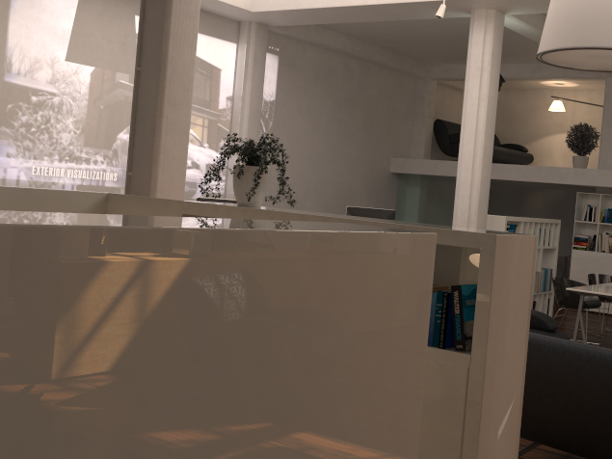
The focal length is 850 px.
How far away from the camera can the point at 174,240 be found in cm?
260

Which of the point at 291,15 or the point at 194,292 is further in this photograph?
the point at 291,15

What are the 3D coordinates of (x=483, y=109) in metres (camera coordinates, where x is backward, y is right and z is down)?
(-12.65, 2.67, -1.80)

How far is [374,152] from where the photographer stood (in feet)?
64.1

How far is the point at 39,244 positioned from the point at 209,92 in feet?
43.6

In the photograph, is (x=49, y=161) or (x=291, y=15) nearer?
(x=49, y=161)

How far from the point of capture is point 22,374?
7.33 ft

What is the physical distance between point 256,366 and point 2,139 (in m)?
10.3

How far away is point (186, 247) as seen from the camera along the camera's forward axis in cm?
264

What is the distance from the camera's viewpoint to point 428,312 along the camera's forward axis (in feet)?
12.7

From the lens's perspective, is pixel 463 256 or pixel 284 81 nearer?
pixel 463 256

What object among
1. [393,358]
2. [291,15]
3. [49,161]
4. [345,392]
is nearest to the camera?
[345,392]

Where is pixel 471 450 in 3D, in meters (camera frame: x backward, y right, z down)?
(-4.42, 0.86, 1.15)

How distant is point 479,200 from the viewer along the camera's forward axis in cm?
1273

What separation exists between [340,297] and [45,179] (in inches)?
408

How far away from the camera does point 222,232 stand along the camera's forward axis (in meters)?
2.75

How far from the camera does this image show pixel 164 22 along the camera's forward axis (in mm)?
7645

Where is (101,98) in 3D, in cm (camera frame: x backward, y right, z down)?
(-1346, -315, -203)

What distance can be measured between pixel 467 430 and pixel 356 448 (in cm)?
115

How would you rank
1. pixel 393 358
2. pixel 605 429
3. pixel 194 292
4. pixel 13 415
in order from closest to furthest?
pixel 13 415 → pixel 194 292 → pixel 393 358 → pixel 605 429

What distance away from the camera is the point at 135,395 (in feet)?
8.33

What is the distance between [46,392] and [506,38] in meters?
15.3

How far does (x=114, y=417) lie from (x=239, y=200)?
333 centimetres
